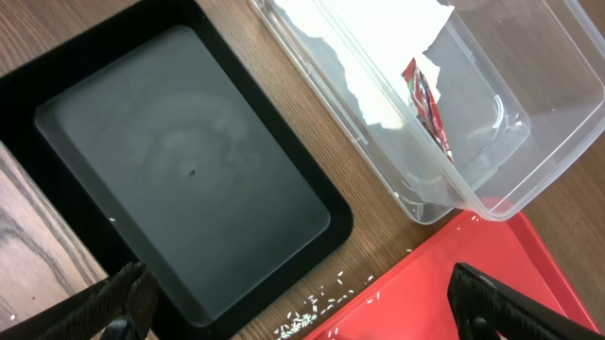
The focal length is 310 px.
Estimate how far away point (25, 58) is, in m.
0.272
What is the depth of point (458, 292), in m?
0.090
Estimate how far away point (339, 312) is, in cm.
30.3
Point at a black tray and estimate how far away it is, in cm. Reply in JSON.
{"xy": [147, 136], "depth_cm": 28.6}
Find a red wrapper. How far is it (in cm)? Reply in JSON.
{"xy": [423, 99], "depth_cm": 27.9}
